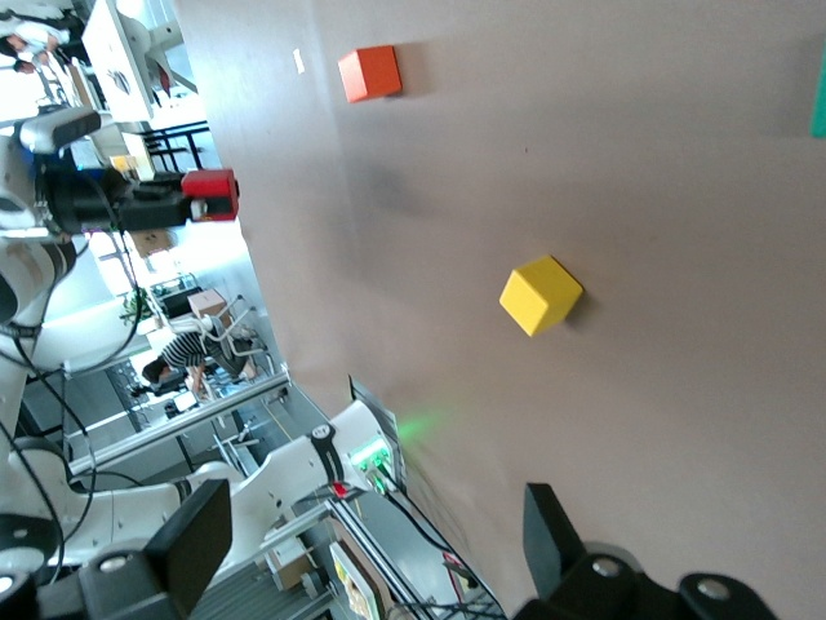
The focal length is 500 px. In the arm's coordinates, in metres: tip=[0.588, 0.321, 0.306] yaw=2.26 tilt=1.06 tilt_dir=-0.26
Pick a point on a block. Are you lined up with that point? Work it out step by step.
Block: pixel (540, 293)
Going straight down, the gripper lands at: (797, 233)
Error right in the image ≈ -0.145 m
Error up in the image ≈ -0.106 m
Image right, in the arm's axes = (cos(yaw), sin(yaw)) = (cos(2.26), sin(2.26)) = (-0.636, 0.772)
Image up, in the arm's axes = (-sin(yaw), cos(yaw)) = (-0.772, -0.636)
Move = error right × image right + error up × image up = -0.145 × (-0.636, 0.772) + (-0.106) × (-0.772, -0.636) = (0.174, -0.045) m
Target = tip + move = (0.588, 0.321) + (0.174, -0.045) = (0.762, 0.276) m
Length of the move = √(0.174² + (-0.045)²) = 0.180 m
Lined up (within 0.02 m)? 0.180 ≥ 0.02, so no
